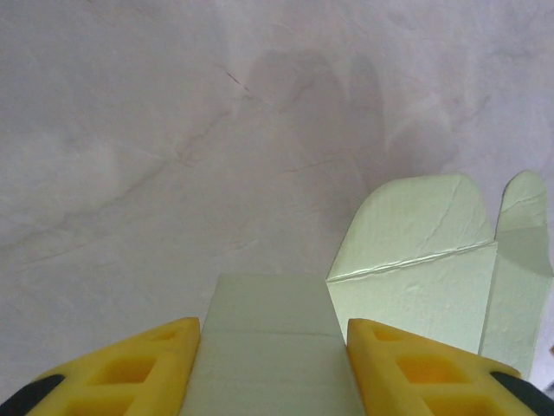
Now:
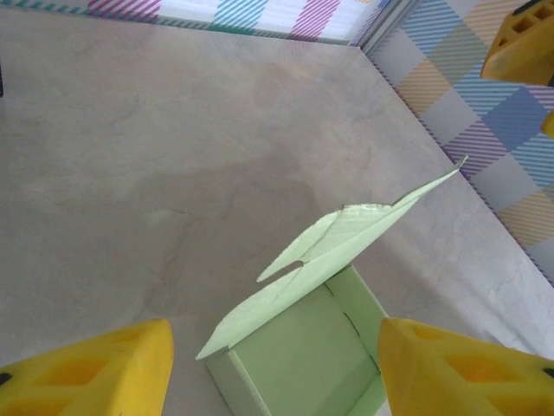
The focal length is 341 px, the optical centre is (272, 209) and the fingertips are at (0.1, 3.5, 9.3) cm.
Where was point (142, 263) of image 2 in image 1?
[163, 125]
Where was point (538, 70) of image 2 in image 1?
out of view
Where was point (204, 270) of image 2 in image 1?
[230, 164]
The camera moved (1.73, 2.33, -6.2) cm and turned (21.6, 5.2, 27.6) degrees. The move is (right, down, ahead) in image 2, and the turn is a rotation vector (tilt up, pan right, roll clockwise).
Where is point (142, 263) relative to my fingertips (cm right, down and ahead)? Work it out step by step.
Same point in image 1: (163, 125)
Lens distortion: small
Without the rotation = (163, 125) rotated by (-21.6, -5.2, -27.6) degrees = (131, 321)
Shift in y = 321 - 263 = 58 px
Pixels from centre = 321 - 209 = 112 px
Depth = (focal length * move down - pixels from centre * move ahead) / shift = (341 * 2.33 - 112 * (-6.2)) / 58 = (794.53 - (-694.4)) / 58 = 1488.93 / 58 = 25.7 cm
Right of the camera = (x - centre x) * depth / focal length = (142 - 272) * 25.7 / 341 = -9.8 cm
Down from the camera = (y - centre y) * depth / focal length = (263 - 209) * 25.7 / 341 = 4.1 cm
From the fingertips = (right, down, depth) - fingertips = (-9.8, 4.1, 25.7) - (0.1, 3.5, 9.3) = (-9.9, 0.6, 16.4) cm
Would the fingertips close on that exact spot? no
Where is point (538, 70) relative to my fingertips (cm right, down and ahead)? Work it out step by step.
Same point in image 1: out of view, so can't triangulate
Estimated depth: about 22.1 cm
Right of the camera: about 17.5 cm
Down from the camera: about -9.1 cm
From the fingertips = (right, down, depth) - fingertips = (17.5, -9.1, 22.1) - (0.1, 3.5, 9.3) = (17.4, -12.6, 12.8) cm
Would the fingertips close on that exact spot? no
